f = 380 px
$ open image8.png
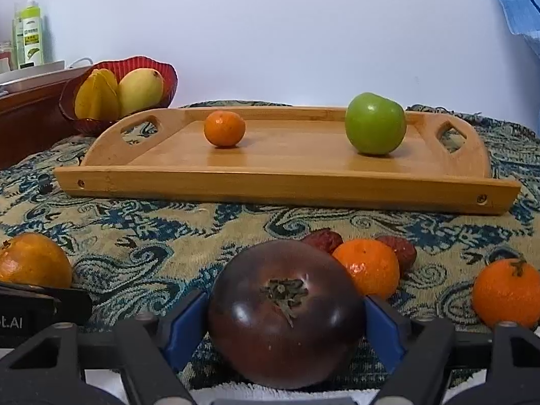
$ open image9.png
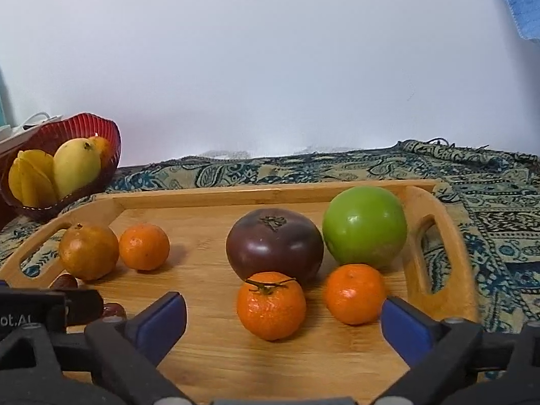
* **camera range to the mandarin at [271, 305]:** 20.2 centimetres
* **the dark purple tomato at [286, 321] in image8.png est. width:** 5.3 centimetres
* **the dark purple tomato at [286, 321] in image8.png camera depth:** 11.2 centimetres
